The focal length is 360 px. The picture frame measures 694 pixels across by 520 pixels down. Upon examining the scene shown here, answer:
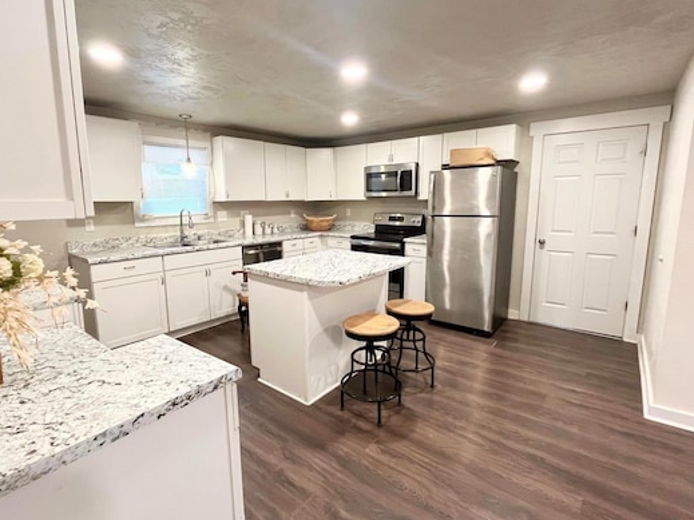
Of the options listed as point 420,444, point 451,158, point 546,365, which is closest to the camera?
point 420,444

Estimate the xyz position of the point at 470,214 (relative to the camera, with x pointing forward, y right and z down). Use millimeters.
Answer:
(3634, 1217, -460)

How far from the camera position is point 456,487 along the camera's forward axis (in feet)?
5.97

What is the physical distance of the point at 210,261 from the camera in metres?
3.74

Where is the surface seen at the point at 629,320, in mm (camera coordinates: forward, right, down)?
(3601, 2697, 572)

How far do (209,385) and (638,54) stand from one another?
3077 mm

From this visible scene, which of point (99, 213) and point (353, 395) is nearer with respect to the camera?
point (353, 395)

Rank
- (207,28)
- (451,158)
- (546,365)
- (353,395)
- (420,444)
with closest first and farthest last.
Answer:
1. (207,28)
2. (420,444)
3. (353,395)
4. (546,365)
5. (451,158)

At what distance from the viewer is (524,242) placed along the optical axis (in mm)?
4041

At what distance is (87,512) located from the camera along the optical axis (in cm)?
82

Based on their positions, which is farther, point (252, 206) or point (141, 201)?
point (252, 206)

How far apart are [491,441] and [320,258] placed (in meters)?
1.65

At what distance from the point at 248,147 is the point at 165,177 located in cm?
105

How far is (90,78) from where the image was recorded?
243cm

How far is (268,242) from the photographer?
14.2 ft

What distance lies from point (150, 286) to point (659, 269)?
13.8ft

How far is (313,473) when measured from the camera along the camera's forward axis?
6.15ft

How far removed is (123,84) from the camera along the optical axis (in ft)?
8.53

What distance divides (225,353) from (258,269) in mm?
1207

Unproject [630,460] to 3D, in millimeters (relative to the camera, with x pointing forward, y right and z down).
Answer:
(2044, 1527, 1083)

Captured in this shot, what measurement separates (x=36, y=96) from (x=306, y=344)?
1.97m

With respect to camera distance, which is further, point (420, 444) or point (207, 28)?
point (420, 444)

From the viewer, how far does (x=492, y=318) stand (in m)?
3.68
